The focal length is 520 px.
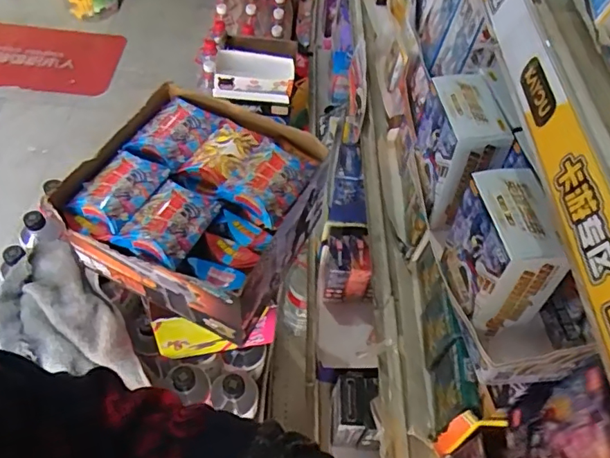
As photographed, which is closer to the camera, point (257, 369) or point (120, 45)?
point (257, 369)

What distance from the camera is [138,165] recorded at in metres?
0.565

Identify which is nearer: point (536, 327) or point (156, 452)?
point (156, 452)

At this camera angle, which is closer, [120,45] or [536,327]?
[536,327]

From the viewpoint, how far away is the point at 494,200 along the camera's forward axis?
0.321 m

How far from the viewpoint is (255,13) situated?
1716 millimetres

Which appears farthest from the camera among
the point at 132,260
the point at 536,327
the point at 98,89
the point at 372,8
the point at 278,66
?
the point at 98,89

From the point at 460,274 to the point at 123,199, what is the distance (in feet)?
1.160

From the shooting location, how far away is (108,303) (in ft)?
2.416

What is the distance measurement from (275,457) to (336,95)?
1.034m

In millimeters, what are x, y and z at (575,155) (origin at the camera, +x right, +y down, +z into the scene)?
(128, -35, 247)

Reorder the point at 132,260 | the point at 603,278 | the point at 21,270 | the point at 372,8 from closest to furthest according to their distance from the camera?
the point at 603,278
the point at 132,260
the point at 21,270
the point at 372,8

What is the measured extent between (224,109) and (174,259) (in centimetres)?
21.4

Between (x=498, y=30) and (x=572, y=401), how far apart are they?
249 millimetres

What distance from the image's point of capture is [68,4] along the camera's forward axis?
2089mm

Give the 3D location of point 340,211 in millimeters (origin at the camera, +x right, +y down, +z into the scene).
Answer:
(60, -30, 880)

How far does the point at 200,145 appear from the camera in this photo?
0.611m

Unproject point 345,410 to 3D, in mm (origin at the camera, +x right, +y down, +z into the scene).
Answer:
(56, 251, 718)

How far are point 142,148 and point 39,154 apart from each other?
4.336ft

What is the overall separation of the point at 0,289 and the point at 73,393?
524 millimetres

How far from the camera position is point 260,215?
566mm

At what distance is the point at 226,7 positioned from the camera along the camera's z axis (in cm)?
167.7

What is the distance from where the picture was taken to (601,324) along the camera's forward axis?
0.705ft
